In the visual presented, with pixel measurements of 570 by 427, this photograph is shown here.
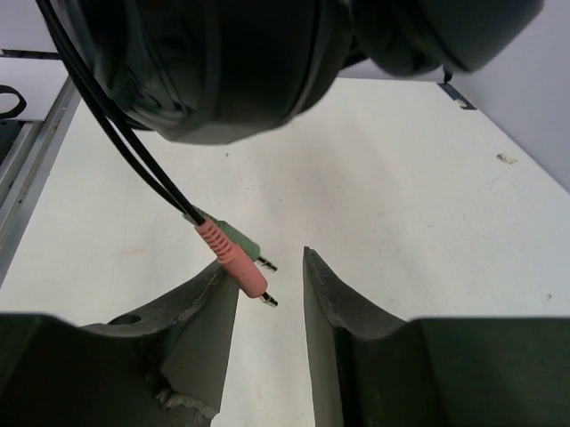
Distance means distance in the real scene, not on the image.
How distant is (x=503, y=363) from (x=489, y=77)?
0.757m

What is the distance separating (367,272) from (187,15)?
0.334 m

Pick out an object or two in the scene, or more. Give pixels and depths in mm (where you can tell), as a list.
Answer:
- thin dark cable (125, 133)
- pink plug (233, 258): 122 mm
- padded earcups (223, 62): 55 mm
- metal rail (36, 169): 416 mm
- green plug (233, 237)

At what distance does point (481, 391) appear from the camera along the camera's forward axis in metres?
0.030

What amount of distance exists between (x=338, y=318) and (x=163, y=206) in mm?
345

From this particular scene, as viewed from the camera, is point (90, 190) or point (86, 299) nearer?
point (86, 299)

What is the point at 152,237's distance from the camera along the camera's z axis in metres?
0.356

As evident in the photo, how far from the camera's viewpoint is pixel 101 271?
0.322m

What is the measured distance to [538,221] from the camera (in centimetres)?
45.2

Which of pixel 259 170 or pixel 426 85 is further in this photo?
pixel 426 85

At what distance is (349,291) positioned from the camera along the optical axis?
99 millimetres

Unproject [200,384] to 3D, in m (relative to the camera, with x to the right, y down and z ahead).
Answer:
(-0.021, 0.041, 0.085)

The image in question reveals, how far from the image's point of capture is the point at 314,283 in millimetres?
108

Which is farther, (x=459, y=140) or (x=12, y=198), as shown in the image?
(x=459, y=140)

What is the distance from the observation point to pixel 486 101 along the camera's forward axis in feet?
2.128

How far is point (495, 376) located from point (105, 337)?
4.3 centimetres

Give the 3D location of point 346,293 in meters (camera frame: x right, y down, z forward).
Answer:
(0.017, 0.021, 0.096)

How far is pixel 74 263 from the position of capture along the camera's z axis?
32.3cm
